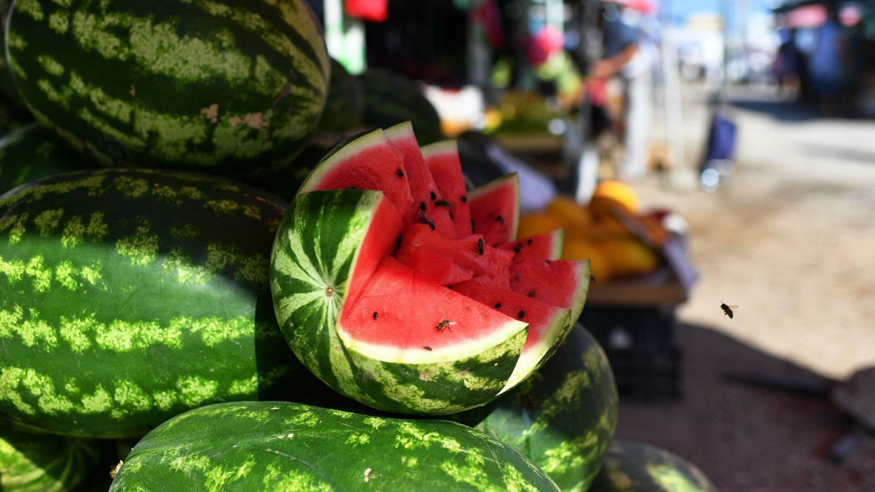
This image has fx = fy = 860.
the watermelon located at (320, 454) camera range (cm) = 72.7
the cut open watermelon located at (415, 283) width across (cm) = 25.8
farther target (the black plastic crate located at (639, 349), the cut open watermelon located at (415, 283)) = black plastic crate
